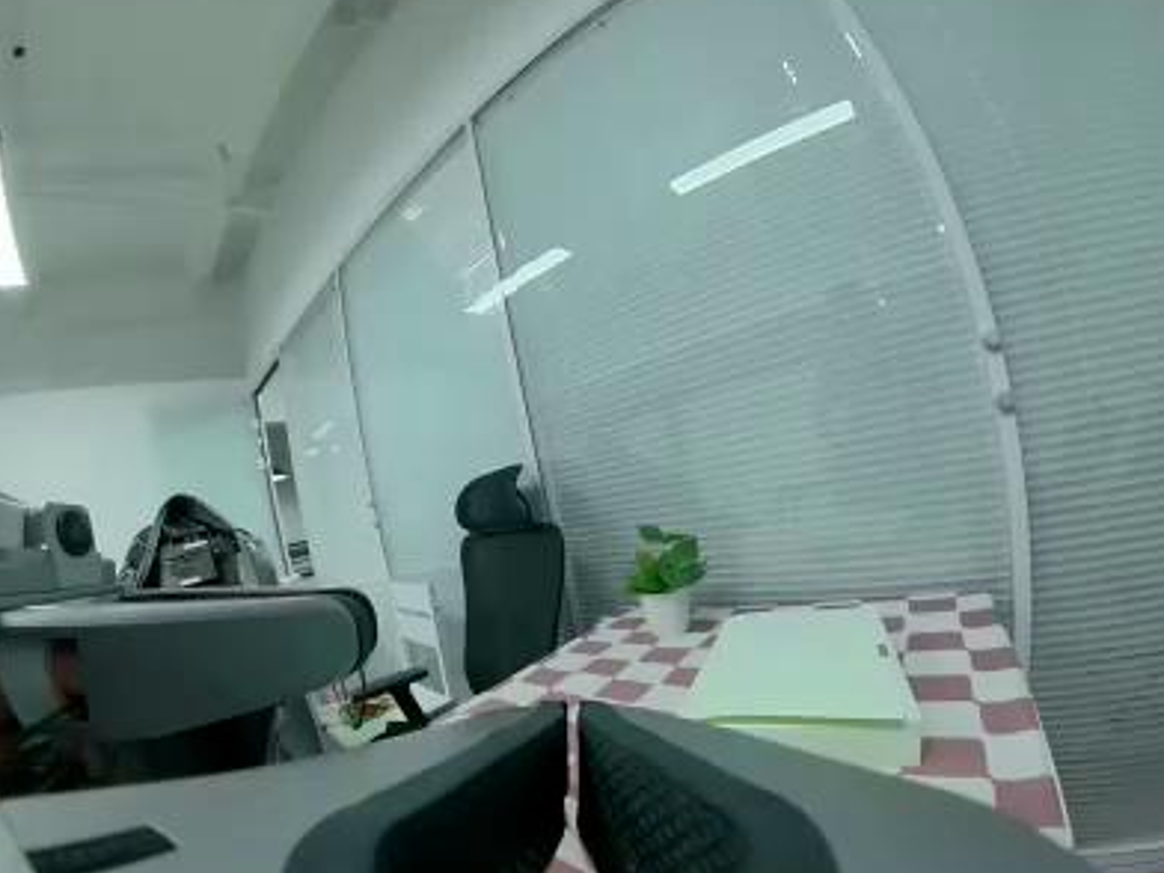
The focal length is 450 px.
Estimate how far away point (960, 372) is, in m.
0.648
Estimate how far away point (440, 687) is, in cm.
150.0
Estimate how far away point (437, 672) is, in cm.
151.0
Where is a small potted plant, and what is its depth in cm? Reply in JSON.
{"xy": [672, 568], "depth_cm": 87.5}
